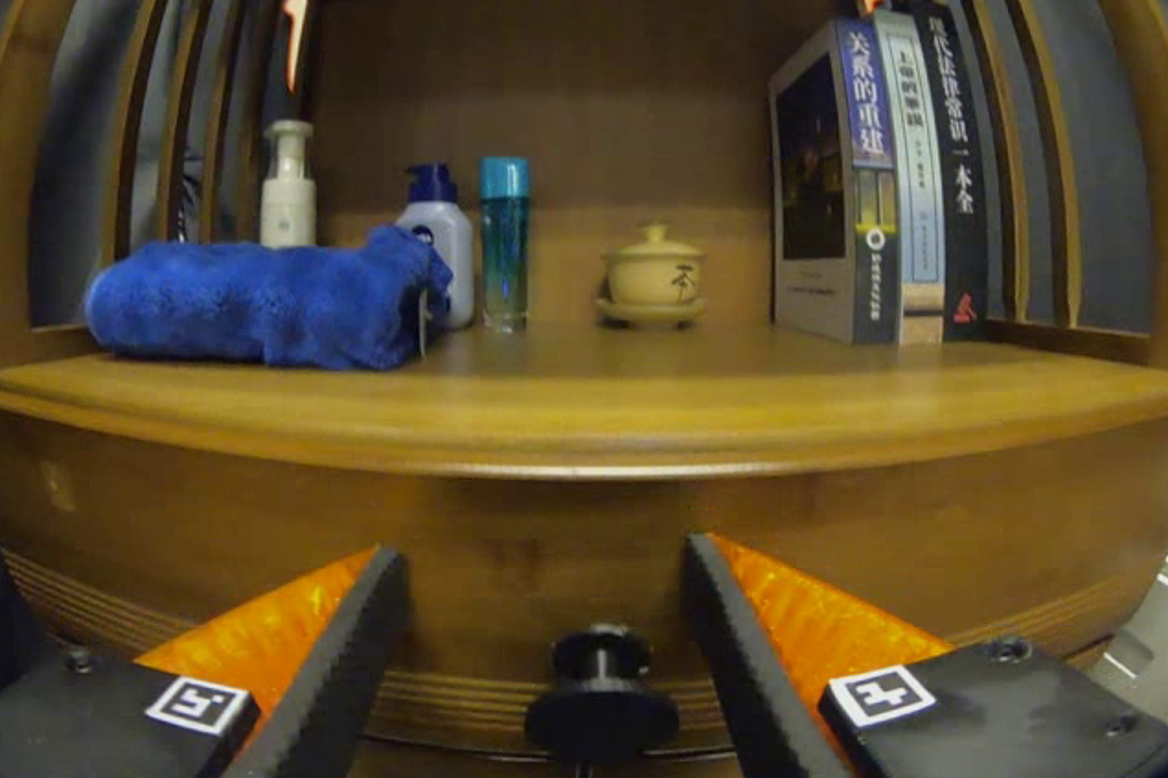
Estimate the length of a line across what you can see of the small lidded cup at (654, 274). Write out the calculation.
Real size ≈ 7.2 cm
Opposite edges: (608, 274), (702, 276)
Apparent size = √((702 - 608)² + (276 - 274)²) = 94 px
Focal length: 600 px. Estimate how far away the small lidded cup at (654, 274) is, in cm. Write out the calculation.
Depth = focal length × real size / apparent size = 600 × 7.2 / 94 = 46.0 cm
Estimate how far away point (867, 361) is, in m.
0.28
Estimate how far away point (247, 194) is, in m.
0.43
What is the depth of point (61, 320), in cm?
74.8
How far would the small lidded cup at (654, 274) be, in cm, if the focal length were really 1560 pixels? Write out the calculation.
Depth = focal length × real size / apparent size = 1560 × 7.2 / 94 = 119.5 cm
